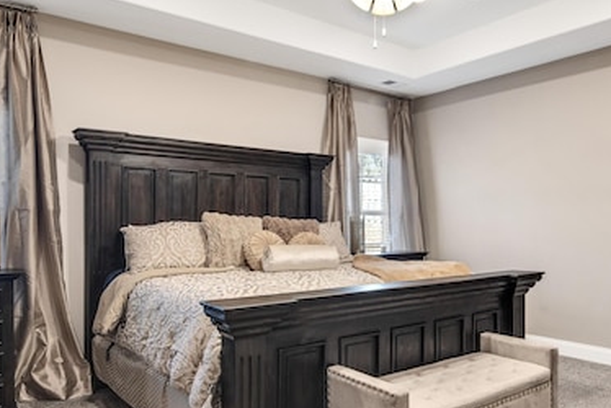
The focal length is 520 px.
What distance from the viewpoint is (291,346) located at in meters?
2.28

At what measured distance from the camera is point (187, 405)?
94.6 inches

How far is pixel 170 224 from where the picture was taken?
4.04 m

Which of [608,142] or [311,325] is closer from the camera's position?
[311,325]

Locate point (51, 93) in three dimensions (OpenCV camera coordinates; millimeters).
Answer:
(-1832, -792, 4122)

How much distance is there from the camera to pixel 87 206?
4076 mm

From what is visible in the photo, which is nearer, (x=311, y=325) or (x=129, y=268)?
(x=311, y=325)

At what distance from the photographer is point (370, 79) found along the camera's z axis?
218 inches

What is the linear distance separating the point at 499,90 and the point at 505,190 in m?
1.05

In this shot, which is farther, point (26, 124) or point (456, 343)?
point (26, 124)

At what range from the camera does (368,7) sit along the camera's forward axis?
9.90ft

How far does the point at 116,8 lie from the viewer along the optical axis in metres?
3.96

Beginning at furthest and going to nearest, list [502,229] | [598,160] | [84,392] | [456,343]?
1. [502,229]
2. [598,160]
3. [84,392]
4. [456,343]

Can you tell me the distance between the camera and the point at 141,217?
4.24 metres

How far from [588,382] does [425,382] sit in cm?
210

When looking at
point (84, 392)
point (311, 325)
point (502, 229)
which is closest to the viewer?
point (311, 325)

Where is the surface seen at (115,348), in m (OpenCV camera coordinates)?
(-1.23, 0.96, 3.52)

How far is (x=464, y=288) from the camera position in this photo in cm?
283

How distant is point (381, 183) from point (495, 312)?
3196 millimetres

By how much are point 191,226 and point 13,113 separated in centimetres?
136

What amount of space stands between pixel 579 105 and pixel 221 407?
4.17 meters

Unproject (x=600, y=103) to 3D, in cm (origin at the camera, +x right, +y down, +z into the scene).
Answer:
(264, -90, 441)

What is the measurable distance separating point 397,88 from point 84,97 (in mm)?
3176
